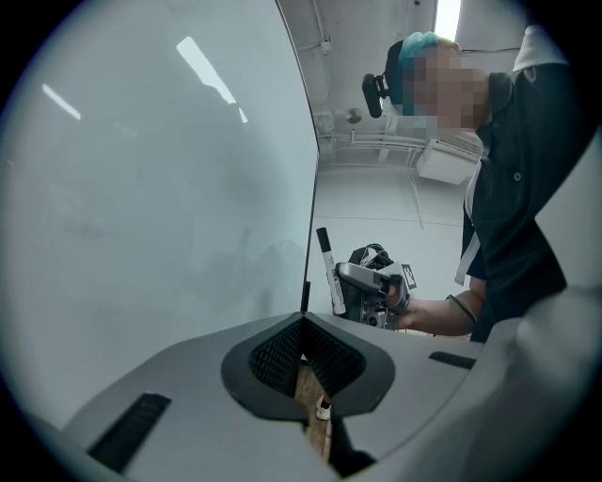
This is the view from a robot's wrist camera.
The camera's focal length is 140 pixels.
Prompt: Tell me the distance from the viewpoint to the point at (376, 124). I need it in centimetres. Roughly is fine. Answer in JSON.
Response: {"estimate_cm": 151}

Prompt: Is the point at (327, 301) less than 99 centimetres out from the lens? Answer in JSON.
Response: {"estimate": false}

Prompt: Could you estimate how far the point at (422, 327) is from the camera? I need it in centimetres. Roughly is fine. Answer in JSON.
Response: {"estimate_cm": 20}

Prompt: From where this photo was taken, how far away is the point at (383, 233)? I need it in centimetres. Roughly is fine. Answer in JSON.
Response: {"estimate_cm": 188}

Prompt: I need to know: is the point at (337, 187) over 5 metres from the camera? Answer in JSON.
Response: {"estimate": false}

